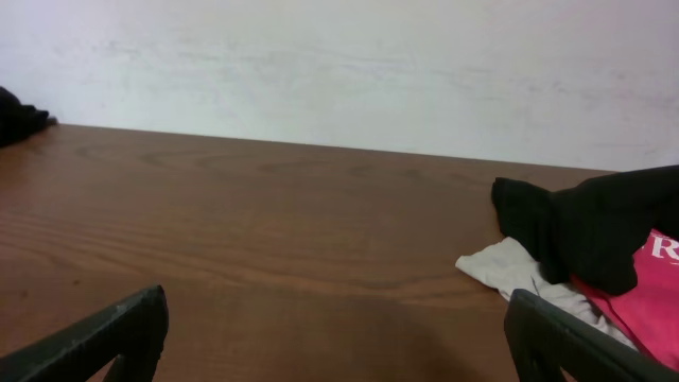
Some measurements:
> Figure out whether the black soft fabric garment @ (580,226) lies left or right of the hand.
right
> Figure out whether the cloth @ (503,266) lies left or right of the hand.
right
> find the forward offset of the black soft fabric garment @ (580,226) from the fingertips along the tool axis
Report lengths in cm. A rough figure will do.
20
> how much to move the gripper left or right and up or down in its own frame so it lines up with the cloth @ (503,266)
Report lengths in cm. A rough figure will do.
right: 17 / down: 15
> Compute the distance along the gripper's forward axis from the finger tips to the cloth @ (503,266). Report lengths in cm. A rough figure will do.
22
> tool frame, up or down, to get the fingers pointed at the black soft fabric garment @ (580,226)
down
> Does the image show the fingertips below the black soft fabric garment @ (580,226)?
yes
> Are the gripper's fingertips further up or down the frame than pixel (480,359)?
up
